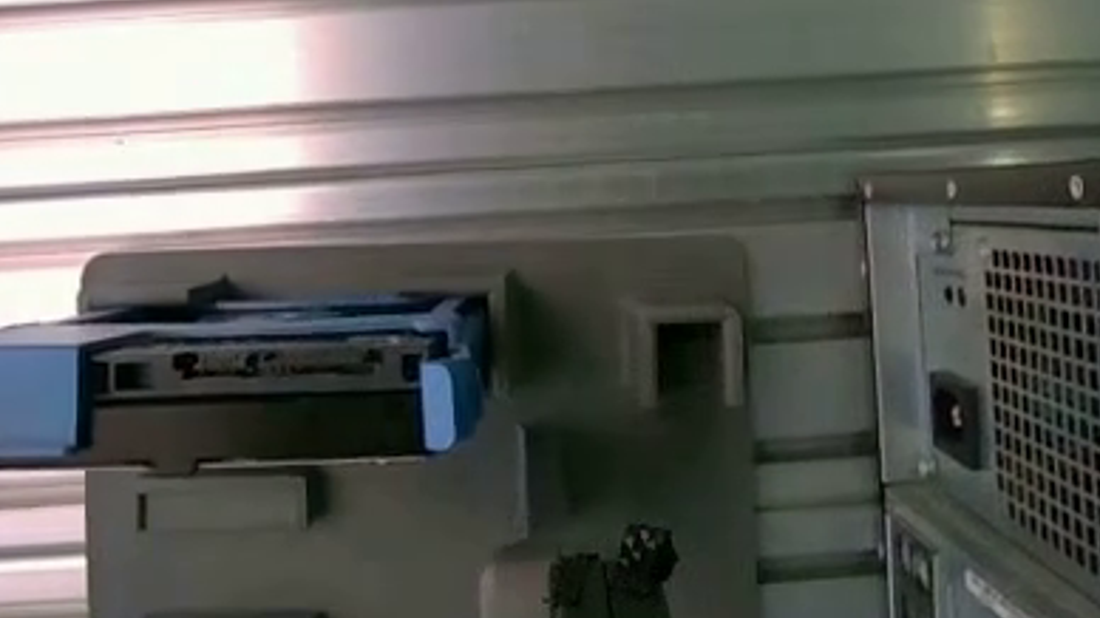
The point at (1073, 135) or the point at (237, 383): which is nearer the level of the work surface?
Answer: The point at (1073, 135).
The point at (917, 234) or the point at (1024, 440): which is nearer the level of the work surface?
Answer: The point at (917, 234).
